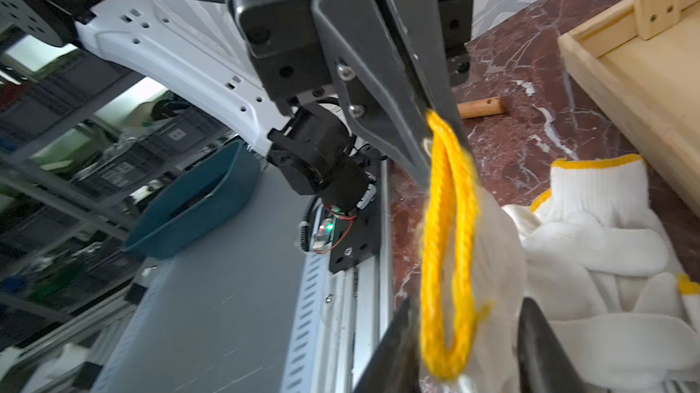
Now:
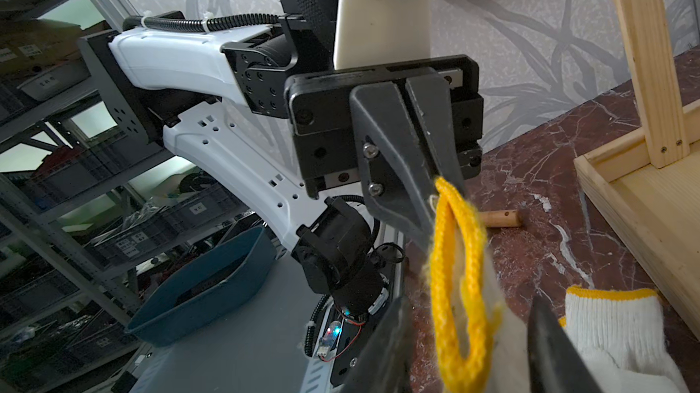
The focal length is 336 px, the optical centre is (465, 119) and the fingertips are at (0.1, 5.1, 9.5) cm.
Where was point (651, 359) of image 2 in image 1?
[635, 216]
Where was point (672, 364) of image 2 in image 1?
[655, 218]
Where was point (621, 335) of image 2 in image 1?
[606, 198]
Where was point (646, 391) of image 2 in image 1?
[629, 244]
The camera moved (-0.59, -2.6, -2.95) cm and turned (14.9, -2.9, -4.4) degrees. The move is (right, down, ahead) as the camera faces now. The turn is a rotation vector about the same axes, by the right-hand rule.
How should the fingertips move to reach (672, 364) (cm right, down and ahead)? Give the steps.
In image 1: (655, 218)
Lens distortion: small
With the camera's turn undone = (655, 218) rotated by (-14.9, 2.9, 4.4) degrees = (692, 347)
Disparity in x = 692 − 672 = 20 px
Pixels from centre = 692 − 465 = 227 px
Depth = (focal length × move right − pixels from centre × move ahead) / disparity = (336 × (-0.59) − 227 × (-2.95)) / 20 = (-198.24 − (-669.65)) / 20 = 471.41 / 20 = 23.6 cm
Right of the camera ≈ 14.6 cm
Down from the camera ≈ 16.1 cm
Offset = (right, down, depth) − fingertips = (14.6, 16.1, 23.6) − (0.1, 5.1, 9.5) = (14.5, 11.0, 14.1) cm
Would closing now pinch that exact spot? no
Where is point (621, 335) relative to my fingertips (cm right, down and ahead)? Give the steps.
In image 1: (606, 198)
Lens distortion: small, but non-square pixels can throw off triangulation
Depth by eye ≈ 26.3 cm
Right of the camera ≈ 12.2 cm
Down from the camera ≈ 15.8 cm
Offset = (right, down, depth) − fingertips = (12.2, 15.8, 26.3) − (0.1, 5.1, 9.5) = (12.1, 10.7, 16.8) cm
Would closing now pinch that exact spot? no
